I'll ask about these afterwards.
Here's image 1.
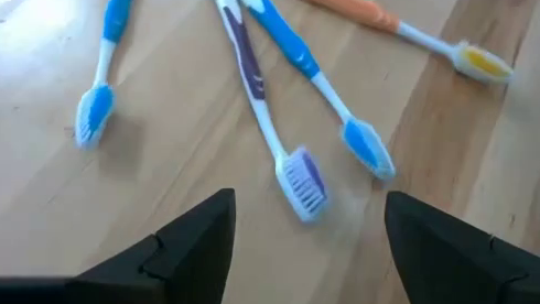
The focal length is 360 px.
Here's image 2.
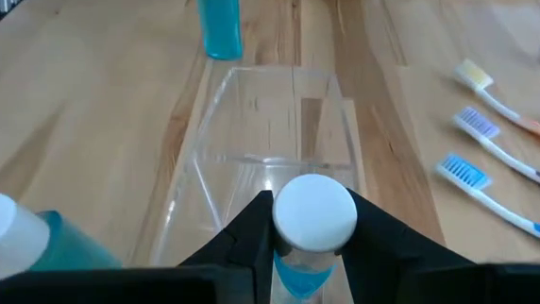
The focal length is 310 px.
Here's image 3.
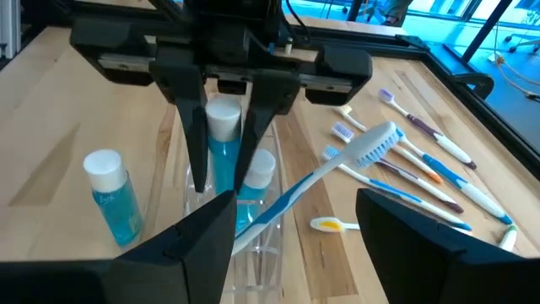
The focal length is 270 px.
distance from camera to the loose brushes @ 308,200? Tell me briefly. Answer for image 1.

The loose brushes @ 308,200 appear at a camera distance of 15.3cm.

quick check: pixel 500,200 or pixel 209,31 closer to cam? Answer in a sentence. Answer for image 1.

Of pixel 500,200 and pixel 209,31, the camera is closer to pixel 500,200.

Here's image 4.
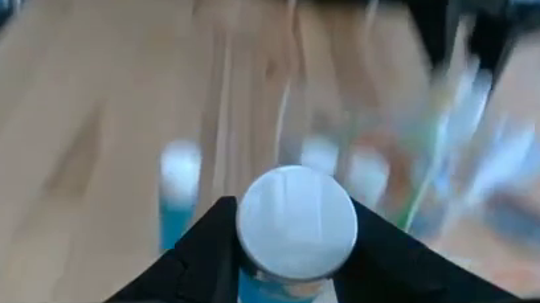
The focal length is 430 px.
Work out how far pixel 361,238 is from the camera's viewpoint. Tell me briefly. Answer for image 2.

Pixel 361,238 lies at roughly 7.7cm from the camera.

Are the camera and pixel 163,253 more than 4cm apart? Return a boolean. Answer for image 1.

true

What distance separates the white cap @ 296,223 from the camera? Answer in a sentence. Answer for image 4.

The distance between the lens and the white cap @ 296,223 is 7.6cm.

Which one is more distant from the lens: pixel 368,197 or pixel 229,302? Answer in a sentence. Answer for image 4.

Seen from the camera, of pixel 368,197 and pixel 229,302 the further one is pixel 368,197.

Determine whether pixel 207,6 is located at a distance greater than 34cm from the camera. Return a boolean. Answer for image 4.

true

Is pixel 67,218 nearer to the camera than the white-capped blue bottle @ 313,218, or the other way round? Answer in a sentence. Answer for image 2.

In the depth comparison of the white-capped blue bottle @ 313,218 and pixel 67,218, the closer one is the white-capped blue bottle @ 313,218.

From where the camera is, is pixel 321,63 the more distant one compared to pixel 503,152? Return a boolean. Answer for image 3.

false

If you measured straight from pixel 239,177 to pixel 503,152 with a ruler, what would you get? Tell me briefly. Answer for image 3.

Between pixel 239,177 and pixel 503,152, the distance is 43.6cm.

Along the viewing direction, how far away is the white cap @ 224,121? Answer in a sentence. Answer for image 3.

Looking through the camera, the white cap @ 224,121 is about 16.4cm away.

